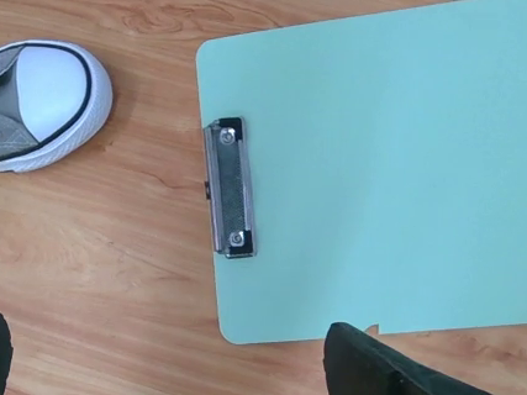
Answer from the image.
Camera view: the shoe at (x=8, y=111) left or right of the gripper? Reply in plain English. From what I can see, left.
Which side of the fingers is the green clipboard at (x=473, y=170) on, and how far over (cm)? Reply in plain English. About 20 cm to the right.
Project the fingertip-to-green clipboard at (x=473, y=170) vector onto the approach axis: how long is it (cm)? Reply in plain English. 19 cm in the pointing direction.
How far ahead of the fingertips, in the direction they point, is the shoe at (x=8, y=111) (cm)? Reply in plain English. Close to 23 cm.
